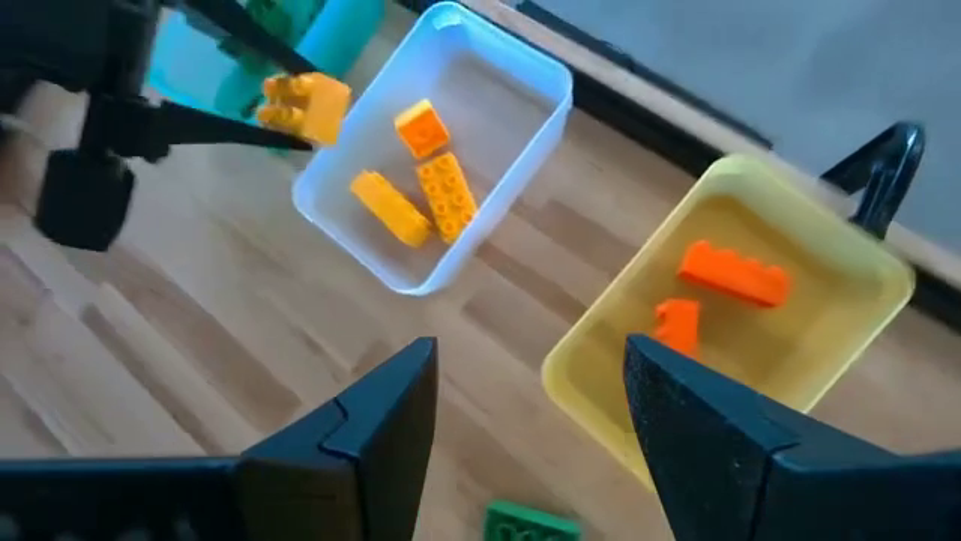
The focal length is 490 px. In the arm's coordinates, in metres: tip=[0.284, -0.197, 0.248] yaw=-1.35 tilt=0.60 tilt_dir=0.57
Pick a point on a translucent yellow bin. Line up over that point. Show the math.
Translucent yellow bin: at (841, 262)
Where the gripper would land: (585, 365)
Gap right in the picture ≈ 0.163 m
Gap up in the picture ≈ 0.063 m
Picture right, in the arm's axes = (cos(yaw), sin(yaw)) = (cos(-1.35), sin(-1.35)) = (0.219, -0.976)
Picture up, in the arm's axes = (-sin(yaw), cos(yaw)) = (0.976, 0.219)
Move = gap right × picture right + gap up × picture up = 0.163 × (0.219, -0.976) + 0.063 × (0.976, 0.219) = (0.097, -0.145) m
Goal = tip + move = (0.284, -0.197) + (0.097, -0.145) = (0.381, -0.342) m
Distance to move = √(0.097² + (-0.145)²) = 0.174 m
Lined up before the move (within 0.02 m)? 0.174 ≥ 0.02, so no
